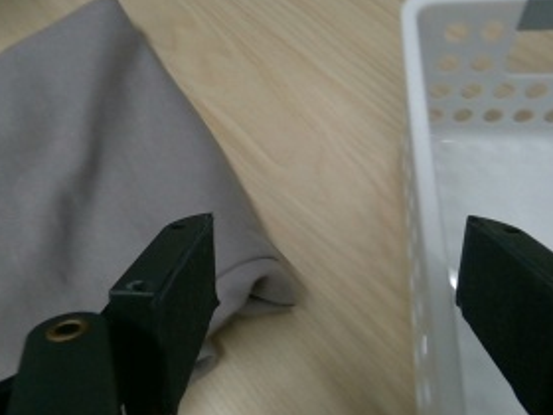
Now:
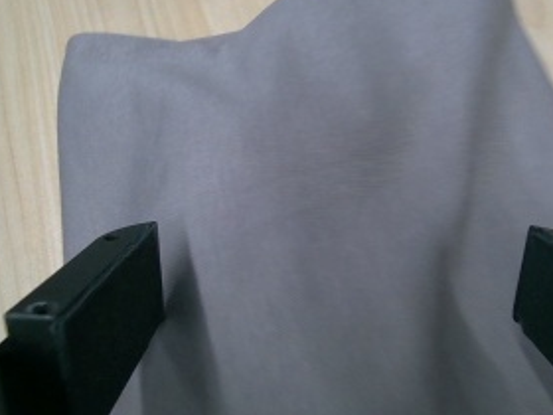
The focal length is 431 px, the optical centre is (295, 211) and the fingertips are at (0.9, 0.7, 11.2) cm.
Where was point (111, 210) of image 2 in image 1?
out of view
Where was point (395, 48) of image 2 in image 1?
[46, 86]
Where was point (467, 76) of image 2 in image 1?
[92, 89]
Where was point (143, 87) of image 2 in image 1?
out of view
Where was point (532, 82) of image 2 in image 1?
[154, 81]
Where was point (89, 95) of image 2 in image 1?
out of view
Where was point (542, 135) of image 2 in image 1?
[158, 112]
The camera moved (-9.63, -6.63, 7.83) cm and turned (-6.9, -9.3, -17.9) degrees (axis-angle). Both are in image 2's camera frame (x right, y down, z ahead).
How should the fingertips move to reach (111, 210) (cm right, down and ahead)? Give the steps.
In image 1: out of view, so can't triangulate
Estimated depth ≈ 13.3 cm
Right of the camera = (x - centre x) * depth / focal length = (111 - 295) * 13.3 / 431 = -5.7 cm
Down from the camera = (y - centre y) * depth / focal length = (210 - 211) * 13.3 / 431 = 0.0 cm
Offset = (right, down, depth) - fingertips = (-5.7, 0.0, 13.3) - (0.9, 0.7, 11.2) = (-6.6, -0.7, 2.1) cm
Between the fingers? no
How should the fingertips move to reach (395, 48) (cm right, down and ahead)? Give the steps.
In image 1: (46, 86)
Lens distortion: small
Without the rotation = (46, 86) rotated by (6.9, 9.3, 17.9) degrees = (177, -21)
Disparity in x = 177 - 395 = -218 px
Pixels from centre = 177 - 295 = -118 px
Depth = (focal length * move right - pixels from centre * move ahead) / disparity = (431 * (-9.63) - (-118) * 7.83) / (-218) = (-4150.53 - (-923.94)) / (-218) = -3226.59 / (-218) = 14.8 cm
Right of the camera = (x - centre x) * depth / focal length = (395 - 295) * 14.8 / 431 = 3.4 cm
Down from the camera = (y - centre y) * depth / focal length = (48 - 211) * 14.8 / 431 = -5.6 cm
Offset = (right, down, depth) - fingertips = (3.4, -5.6, 14.8) - (0.9, 0.7, 11.2) = (2.5, -6.3, 3.6) cm
Between the fingers? no
